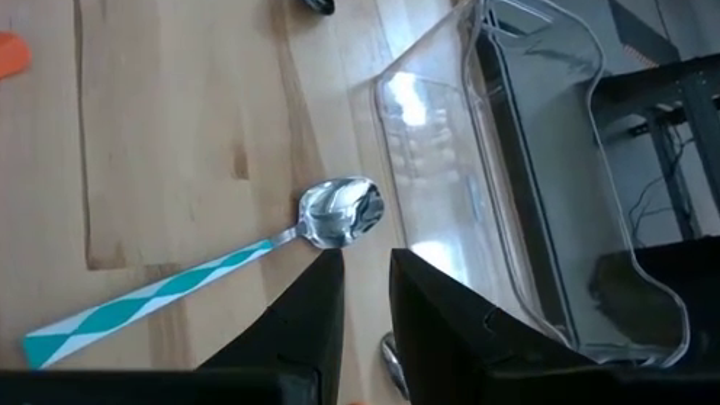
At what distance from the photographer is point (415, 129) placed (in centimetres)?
38.0

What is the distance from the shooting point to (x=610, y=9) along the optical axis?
3571 mm

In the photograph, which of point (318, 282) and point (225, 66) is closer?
point (318, 282)

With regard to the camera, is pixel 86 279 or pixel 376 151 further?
pixel 376 151

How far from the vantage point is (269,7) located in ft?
1.021

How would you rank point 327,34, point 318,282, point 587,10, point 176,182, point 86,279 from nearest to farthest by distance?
point 318,282
point 86,279
point 176,182
point 327,34
point 587,10

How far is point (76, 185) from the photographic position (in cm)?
20.8

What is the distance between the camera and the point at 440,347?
0.250 ft

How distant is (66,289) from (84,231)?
0.087ft

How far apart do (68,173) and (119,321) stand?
7.2cm

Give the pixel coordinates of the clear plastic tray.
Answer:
(524,153)

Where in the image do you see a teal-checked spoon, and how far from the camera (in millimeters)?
[160, 304], 210 millimeters

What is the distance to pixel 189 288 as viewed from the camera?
22.0 centimetres

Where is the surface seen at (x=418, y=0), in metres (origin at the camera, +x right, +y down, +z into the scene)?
(0.054, -0.185, 0.432)

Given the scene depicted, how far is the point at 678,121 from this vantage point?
115.20 inches

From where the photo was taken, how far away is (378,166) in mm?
341

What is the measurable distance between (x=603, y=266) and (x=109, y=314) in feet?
1.213

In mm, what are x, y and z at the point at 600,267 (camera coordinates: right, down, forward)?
(199, 54, 405)

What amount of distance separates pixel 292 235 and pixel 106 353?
4.47 inches
